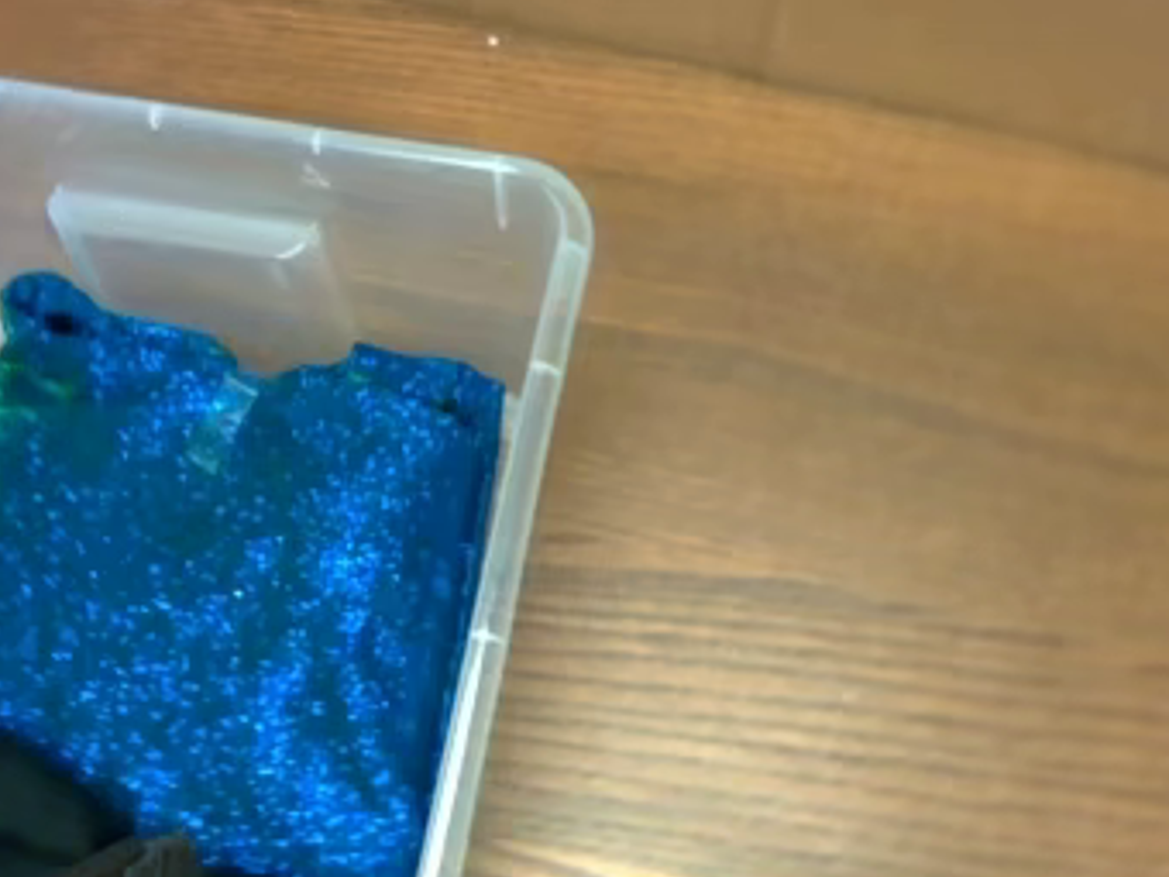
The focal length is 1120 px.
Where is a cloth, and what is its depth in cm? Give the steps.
Location: (187, 565)
Opposite edges: (107, 799), (220, 348)
Apparent size = √((220 − 107)² + (799 − 348)²) = 465 px
True size ≈ 15.8 cm
Depth = focal length × true size / apparent size = 1120 × 15.8 / 465 = 38.1 cm
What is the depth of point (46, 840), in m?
0.311
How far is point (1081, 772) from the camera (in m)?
0.425
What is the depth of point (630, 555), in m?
0.442
